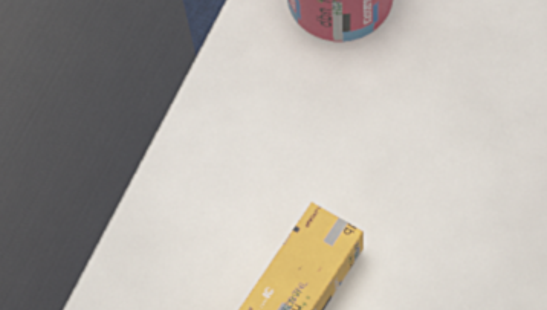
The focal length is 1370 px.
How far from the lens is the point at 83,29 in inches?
54.31

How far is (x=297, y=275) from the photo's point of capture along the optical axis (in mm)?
968

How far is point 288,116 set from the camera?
1062mm

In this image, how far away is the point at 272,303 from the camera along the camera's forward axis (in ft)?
3.151

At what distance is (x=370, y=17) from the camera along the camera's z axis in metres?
1.057

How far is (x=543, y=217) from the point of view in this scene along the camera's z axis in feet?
3.331

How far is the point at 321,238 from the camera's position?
3.208 feet
